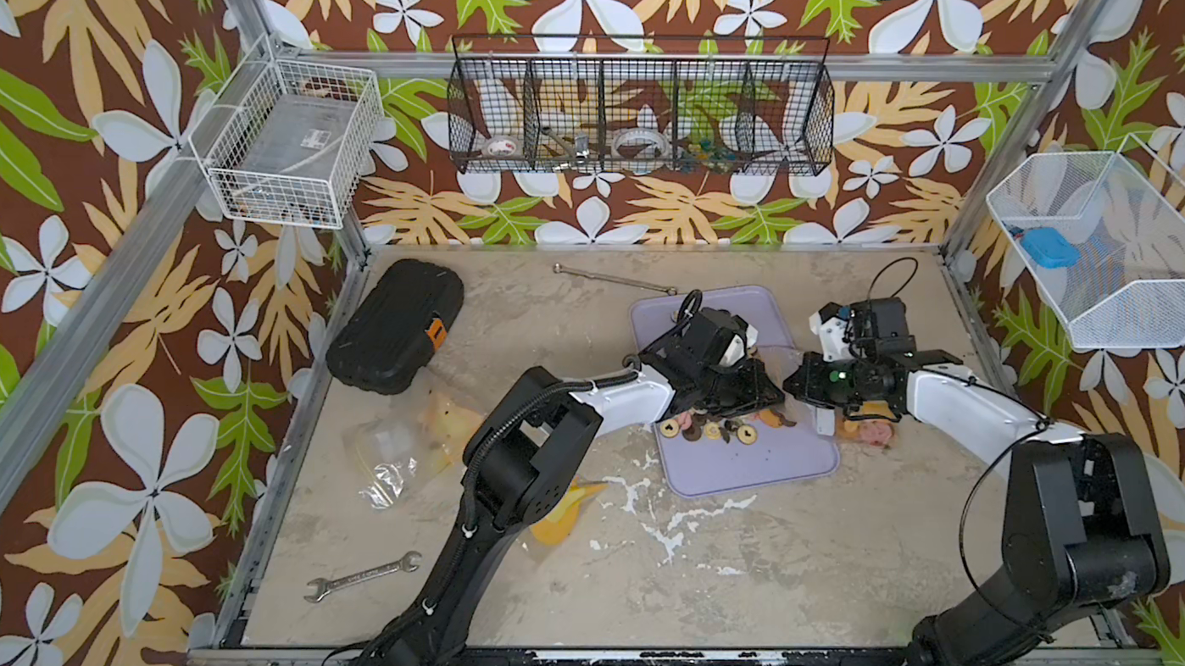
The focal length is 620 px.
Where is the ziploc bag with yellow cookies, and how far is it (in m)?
(384, 457), 0.953 m
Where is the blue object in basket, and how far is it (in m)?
(1047, 246), 0.865 m
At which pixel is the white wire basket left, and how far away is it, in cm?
(287, 142), 87.0 cm
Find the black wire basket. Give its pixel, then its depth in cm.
(729, 105), 98.8 cm
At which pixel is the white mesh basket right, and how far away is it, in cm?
(1154, 264), 78.6 cm
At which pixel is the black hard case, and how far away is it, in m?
(403, 319), 1.038 m
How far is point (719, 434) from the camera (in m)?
0.970
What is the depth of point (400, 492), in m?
0.861
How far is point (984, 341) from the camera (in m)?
1.153
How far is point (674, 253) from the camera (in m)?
1.248
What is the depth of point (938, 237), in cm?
125.0
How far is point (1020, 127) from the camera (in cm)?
103.2
